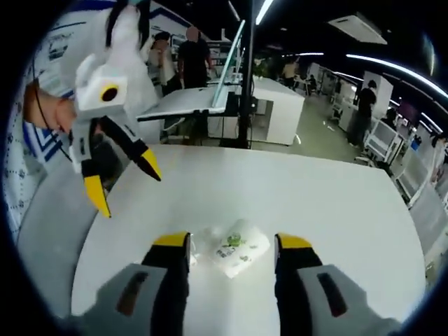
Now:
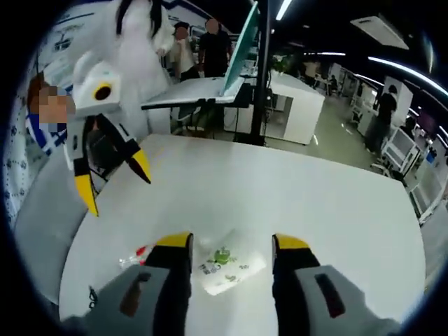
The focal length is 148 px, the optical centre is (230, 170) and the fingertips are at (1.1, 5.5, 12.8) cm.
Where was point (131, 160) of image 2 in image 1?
[141, 159]
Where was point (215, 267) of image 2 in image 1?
[230, 250]
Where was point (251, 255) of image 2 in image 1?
[258, 236]
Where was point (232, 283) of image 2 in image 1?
[245, 262]
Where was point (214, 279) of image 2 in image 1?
[230, 261]
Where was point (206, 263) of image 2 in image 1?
[222, 248]
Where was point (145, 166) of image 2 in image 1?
[154, 165]
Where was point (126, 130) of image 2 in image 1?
[132, 131]
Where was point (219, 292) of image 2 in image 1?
[235, 273]
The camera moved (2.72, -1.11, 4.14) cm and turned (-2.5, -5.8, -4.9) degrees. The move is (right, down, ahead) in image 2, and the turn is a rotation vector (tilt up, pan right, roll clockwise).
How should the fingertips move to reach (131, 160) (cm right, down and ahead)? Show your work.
Same point in image 1: (141, 159)
Lens distortion: too large to triangulate
Depth by eye: about 17.2 cm
Right of the camera: about -13.7 cm
Down from the camera: about -1.4 cm
Offset = (right, down, depth) - fingertips = (-13.7, -1.4, 17.2) - (1.1, 5.5, 12.8) = (-14.8, -6.9, 4.4) cm
Would the fingertips close on that exact spot? no
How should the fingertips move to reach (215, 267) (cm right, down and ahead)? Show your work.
Same point in image 1: (230, 250)
Lens distortion: too large to triangulate
Depth by eye: about 14.8 cm
Right of the camera: about -1.8 cm
Down from the camera: about 11.7 cm
Offset = (right, down, depth) - fingertips = (-1.8, 11.7, 14.8) - (1.1, 5.5, 12.8) = (-2.9, 6.2, 2.0) cm
Would the fingertips close on that exact spot? no
